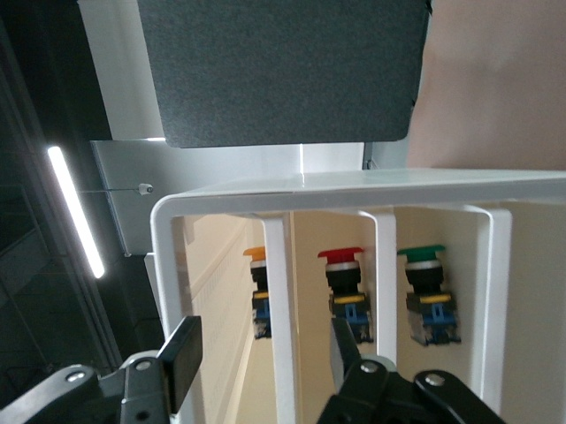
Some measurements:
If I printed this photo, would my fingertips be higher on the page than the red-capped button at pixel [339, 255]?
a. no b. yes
a

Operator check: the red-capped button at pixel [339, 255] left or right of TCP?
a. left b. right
b

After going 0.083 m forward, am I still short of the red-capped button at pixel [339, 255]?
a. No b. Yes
b

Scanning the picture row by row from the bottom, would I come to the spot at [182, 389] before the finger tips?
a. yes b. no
a

